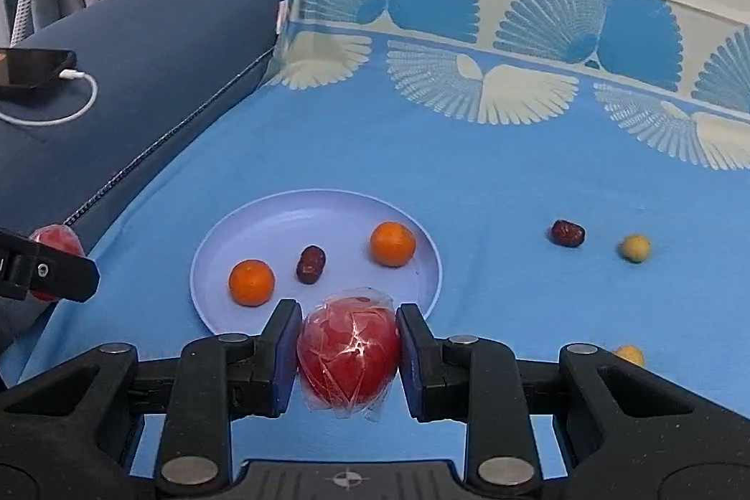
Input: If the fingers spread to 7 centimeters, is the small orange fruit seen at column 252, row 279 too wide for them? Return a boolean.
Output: false
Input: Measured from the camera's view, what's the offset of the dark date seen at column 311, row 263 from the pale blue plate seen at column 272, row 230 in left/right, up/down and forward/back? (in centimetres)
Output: right 3.9 centimeters, then down 2.3 centimeters, then back 4.8 centimeters
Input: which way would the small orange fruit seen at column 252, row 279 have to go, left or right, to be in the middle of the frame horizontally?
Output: right
